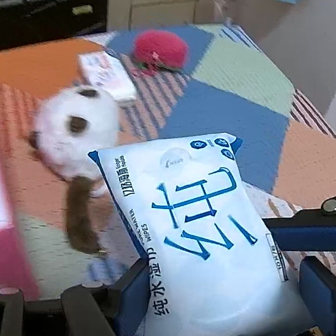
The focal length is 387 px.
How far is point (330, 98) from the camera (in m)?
0.979
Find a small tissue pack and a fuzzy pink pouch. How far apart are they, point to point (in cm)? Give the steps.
Small tissue pack: pixel (110, 78), depth ≈ 38.2 cm
Fuzzy pink pouch: pixel (160, 50), depth ≈ 41.5 cm
Offset in the image plane ≈ 6.1 cm
Depth offset = 41.5 − 38.2 = 3.3 cm
Distance = √(offset in the image plane² + depth offset²) = √(6.1² + 3.3²) = 6.9 cm
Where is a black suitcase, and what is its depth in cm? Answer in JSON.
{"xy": [43, 6], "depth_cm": 77.6}
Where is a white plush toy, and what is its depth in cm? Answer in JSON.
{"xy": [79, 130], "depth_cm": 28.1}
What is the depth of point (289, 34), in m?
1.055
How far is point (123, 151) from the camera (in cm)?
18.4
